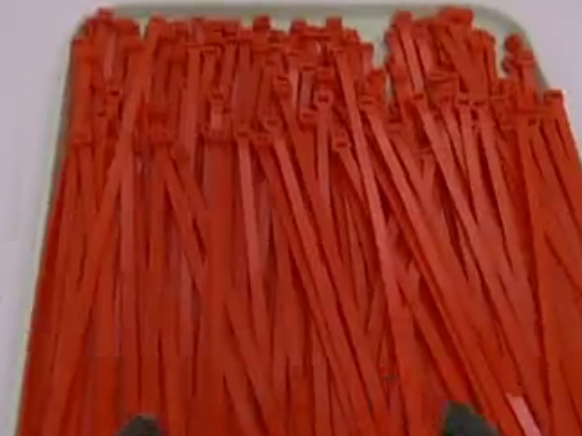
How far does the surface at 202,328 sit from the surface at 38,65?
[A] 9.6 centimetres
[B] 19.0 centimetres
B
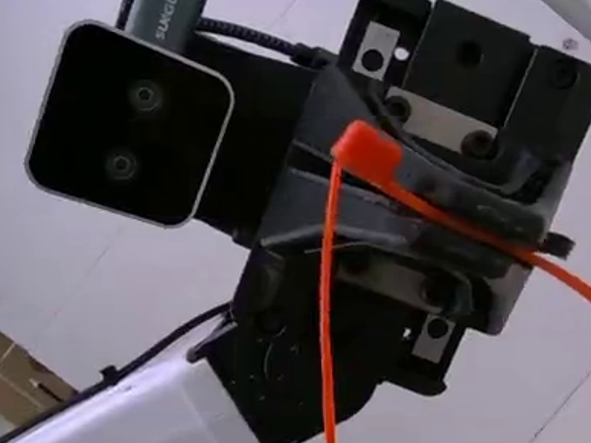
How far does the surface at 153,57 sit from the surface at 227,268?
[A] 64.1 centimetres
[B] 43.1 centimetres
A
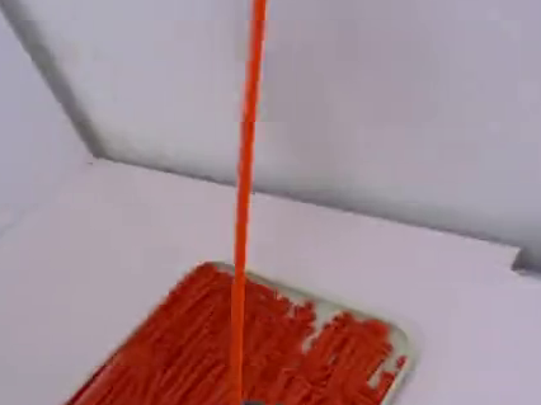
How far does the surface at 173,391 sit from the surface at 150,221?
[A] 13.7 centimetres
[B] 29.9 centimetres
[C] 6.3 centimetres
B
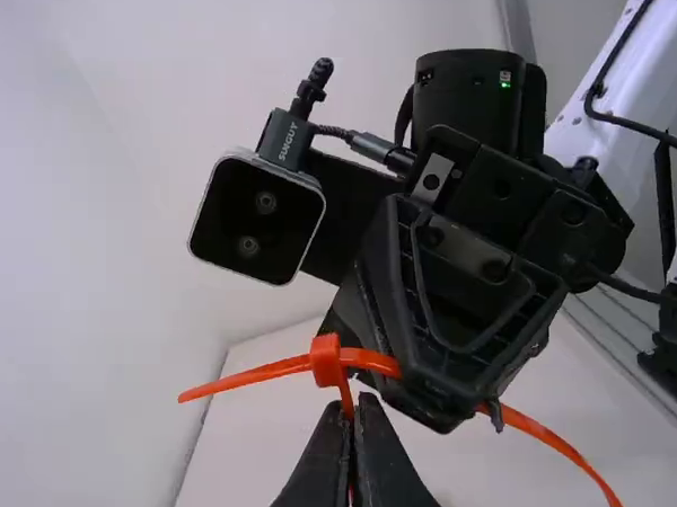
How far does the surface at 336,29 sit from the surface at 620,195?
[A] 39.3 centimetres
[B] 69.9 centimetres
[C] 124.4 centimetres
B
